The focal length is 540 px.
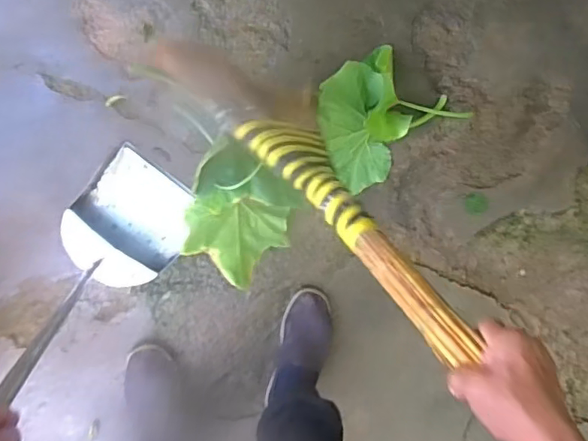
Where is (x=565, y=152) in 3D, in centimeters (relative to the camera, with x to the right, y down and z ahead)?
(60.1, -15.2, 115.2)

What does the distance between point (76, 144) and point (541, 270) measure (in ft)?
3.303

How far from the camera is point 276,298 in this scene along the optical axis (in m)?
1.173

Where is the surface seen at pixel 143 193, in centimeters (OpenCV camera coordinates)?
(-29.4, -6.0, 110.3)

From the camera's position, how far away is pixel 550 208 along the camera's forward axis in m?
1.181

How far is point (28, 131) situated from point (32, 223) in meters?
0.181

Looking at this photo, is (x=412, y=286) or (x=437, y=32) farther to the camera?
(x=437, y=32)

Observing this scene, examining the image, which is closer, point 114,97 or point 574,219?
point 114,97

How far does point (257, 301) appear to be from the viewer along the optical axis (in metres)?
1.177

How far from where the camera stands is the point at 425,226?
45.59 inches

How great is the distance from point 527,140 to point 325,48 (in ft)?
1.604

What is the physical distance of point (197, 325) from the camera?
1.176m

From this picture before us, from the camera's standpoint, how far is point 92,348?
1.169 metres

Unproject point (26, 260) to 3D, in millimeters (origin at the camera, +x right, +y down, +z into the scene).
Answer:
(-521, 69, 1132)

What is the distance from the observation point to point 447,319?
1.800 ft

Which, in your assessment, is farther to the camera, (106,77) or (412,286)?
(106,77)

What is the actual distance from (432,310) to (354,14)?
0.708 metres

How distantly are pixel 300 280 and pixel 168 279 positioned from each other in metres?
0.266

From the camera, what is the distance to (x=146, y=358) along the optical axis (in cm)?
117.2

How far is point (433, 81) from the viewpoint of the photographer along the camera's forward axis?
111.4 centimetres

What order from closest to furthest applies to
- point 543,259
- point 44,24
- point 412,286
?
1. point 412,286
2. point 44,24
3. point 543,259

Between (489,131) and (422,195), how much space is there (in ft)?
0.664

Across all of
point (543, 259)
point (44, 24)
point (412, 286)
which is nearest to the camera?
point (412, 286)
